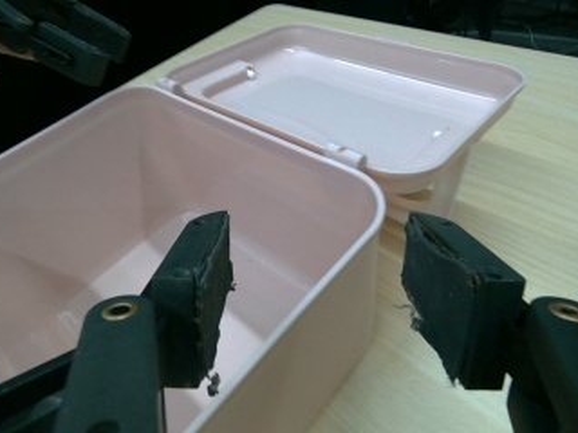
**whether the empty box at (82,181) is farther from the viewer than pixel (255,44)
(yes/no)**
No

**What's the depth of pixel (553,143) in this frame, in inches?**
Depth: 14 in.

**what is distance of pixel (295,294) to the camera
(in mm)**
Its depth is about 283 mm.

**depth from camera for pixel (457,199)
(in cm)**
Looks like 33 cm.

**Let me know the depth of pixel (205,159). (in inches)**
Roughly 11 in.

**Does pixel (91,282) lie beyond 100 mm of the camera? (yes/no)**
Yes

